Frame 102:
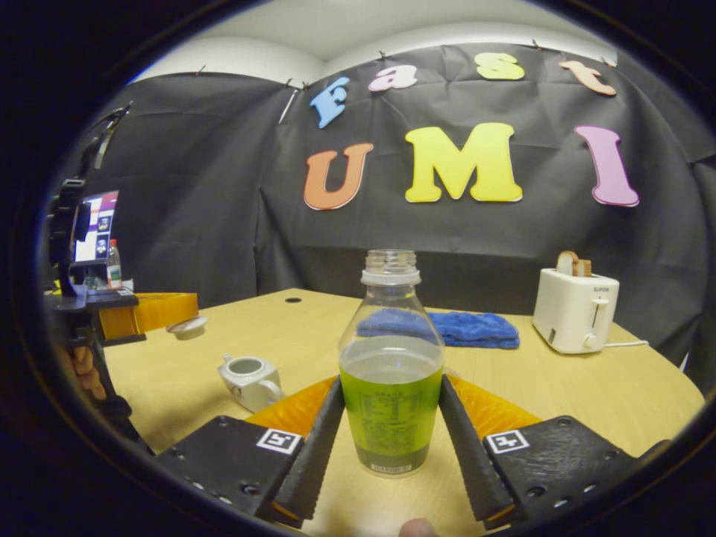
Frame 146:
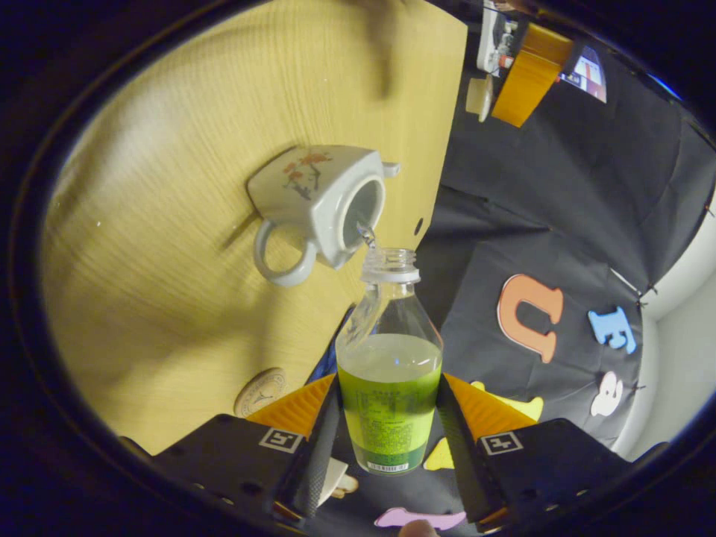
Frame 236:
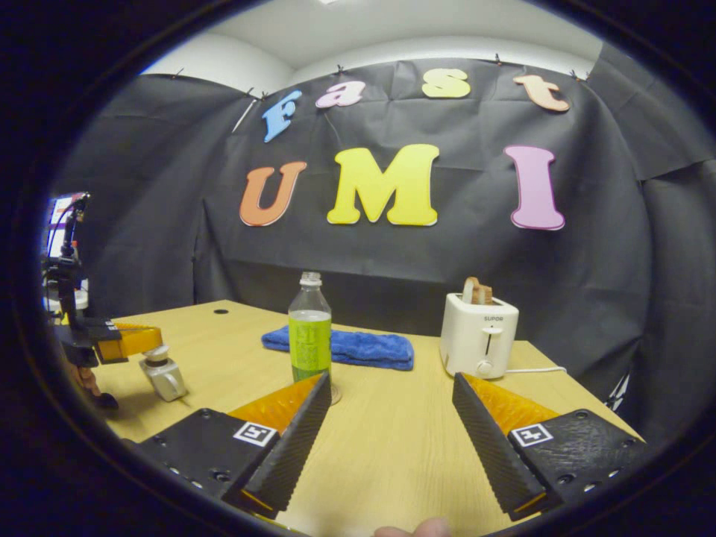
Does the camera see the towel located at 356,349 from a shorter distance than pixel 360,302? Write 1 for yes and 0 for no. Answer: 1
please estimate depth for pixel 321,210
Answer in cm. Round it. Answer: 79
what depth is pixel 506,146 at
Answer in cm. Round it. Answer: 55
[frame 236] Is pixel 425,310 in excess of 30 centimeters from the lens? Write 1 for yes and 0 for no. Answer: 1
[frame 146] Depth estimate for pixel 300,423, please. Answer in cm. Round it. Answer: 8
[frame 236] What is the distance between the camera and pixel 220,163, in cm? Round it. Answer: 108
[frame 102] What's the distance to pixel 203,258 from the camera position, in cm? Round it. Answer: 88
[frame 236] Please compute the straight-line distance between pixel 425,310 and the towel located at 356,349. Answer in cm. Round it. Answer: 26
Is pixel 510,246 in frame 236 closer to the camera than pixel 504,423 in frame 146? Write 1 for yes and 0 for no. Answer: 0
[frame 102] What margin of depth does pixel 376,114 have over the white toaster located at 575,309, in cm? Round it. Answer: 54
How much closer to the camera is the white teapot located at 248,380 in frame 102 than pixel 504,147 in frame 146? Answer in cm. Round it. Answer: 44
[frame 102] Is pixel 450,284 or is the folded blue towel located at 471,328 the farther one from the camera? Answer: pixel 450,284
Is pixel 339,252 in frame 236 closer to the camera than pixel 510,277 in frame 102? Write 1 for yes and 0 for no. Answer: 0
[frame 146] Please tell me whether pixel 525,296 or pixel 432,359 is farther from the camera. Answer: pixel 525,296
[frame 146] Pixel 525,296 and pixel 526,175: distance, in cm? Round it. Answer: 53
